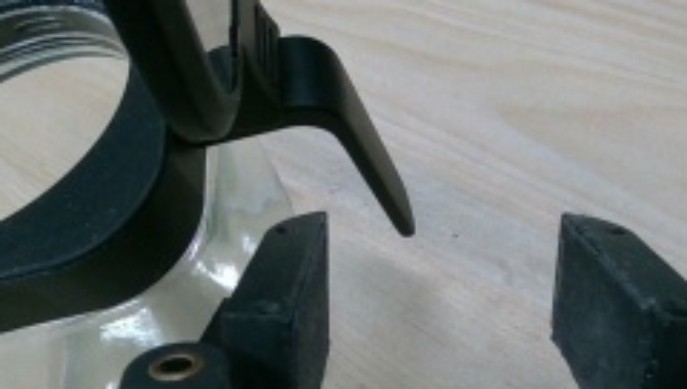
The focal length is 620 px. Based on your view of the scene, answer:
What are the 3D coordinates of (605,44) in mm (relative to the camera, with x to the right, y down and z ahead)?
(85, -49, 199)

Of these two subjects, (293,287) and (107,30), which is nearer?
(293,287)

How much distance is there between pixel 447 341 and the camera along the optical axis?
15.5 cm

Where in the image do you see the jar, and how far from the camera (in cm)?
[1,235], 9.3 cm

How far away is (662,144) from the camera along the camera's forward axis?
17.2 cm

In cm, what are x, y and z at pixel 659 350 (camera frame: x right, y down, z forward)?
(3.6, 1.8, 6.8)

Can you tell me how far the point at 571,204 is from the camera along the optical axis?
0.169 metres

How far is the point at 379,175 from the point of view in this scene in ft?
0.432

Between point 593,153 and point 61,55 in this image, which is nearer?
point 61,55

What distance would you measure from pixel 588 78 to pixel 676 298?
136 mm

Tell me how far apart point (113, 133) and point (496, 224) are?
107mm

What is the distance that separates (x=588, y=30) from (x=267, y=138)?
11.2 centimetres

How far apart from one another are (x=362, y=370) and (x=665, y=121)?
113 mm

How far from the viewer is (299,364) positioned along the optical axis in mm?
72

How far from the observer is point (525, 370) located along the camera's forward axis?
0.146 m

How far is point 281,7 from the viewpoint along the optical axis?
24.5cm

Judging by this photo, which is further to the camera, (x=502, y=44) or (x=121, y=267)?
(x=502, y=44)

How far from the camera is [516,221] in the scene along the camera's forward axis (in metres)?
0.169
